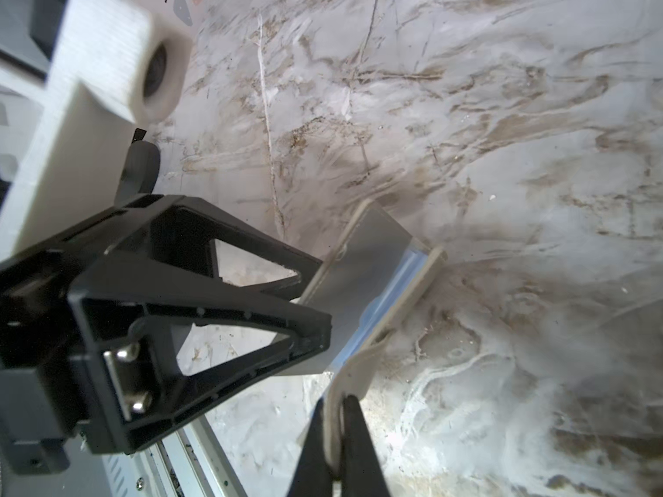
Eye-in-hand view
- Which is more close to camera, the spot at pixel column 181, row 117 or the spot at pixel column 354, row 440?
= spot at pixel column 354, row 440
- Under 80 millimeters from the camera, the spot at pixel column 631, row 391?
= no
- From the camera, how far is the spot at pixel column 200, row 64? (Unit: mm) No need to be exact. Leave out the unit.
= 431
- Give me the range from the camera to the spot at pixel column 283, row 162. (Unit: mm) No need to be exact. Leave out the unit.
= 289
